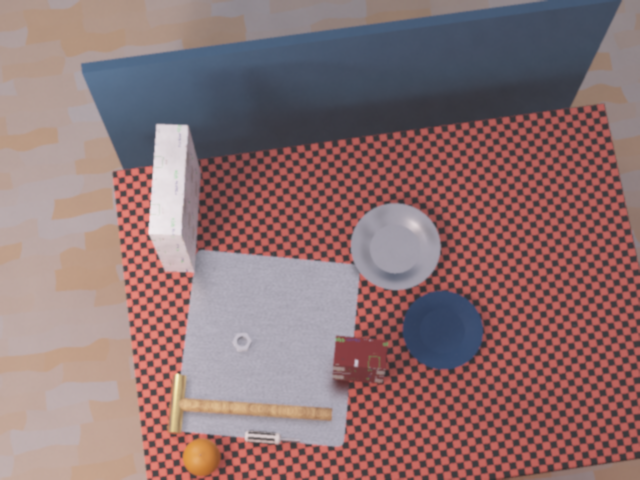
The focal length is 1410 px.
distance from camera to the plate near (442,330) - 2.7 meters
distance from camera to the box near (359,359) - 2.5 meters
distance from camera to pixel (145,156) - 3.1 meters
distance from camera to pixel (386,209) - 2.8 meters
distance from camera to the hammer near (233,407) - 2.7 meters
